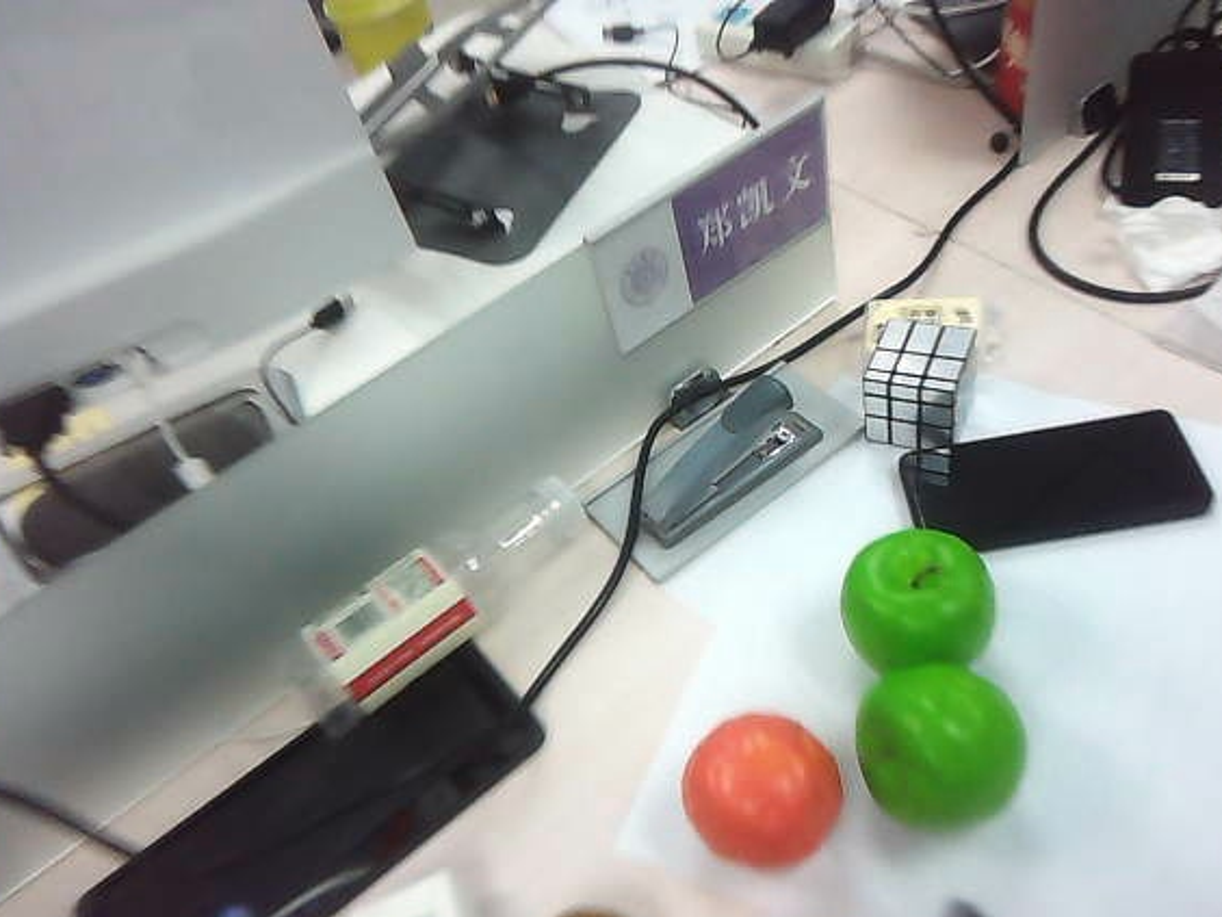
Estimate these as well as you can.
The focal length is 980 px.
The span of the black phone at [1125, 471] along its longest direction is 16.8 centimeters.
The distance from the camera to the black-and-white grid cube is 60.9 centimeters.
From the lens, the apple at [917, 601] is about 49.5 centimeters away.
